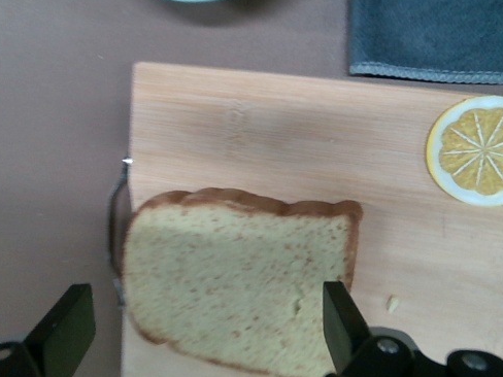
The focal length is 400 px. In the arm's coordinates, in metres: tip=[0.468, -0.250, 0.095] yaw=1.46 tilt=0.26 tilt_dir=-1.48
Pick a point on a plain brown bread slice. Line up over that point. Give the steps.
Plain brown bread slice: pixel (227, 266)
Going straight down, the gripper lands at: (246, 226)
Gap right in the picture ≈ -0.012 m
Gap up in the picture ≈ -0.027 m
Picture right, in the arm's axes = (cos(yaw), sin(yaw)) = (cos(1.46), sin(1.46)) = (0.111, 0.994)
Picture up, in the arm's axes = (-sin(yaw), cos(yaw)) = (-0.994, 0.111)
Move = gap right * picture right + gap up * picture up = -0.012 * (0.111, 0.994) + (-0.027) * (-0.994, 0.111) = (0.026, -0.015) m
Target = tip + move = (0.468, -0.250) + (0.026, -0.015) = (0.494, -0.265) m
Length of the move = sqrt(0.026^2 + (-0.015)^2) = 0.030 m
Already lined up (within 0.02 m)? 0.030 >= 0.02, so no
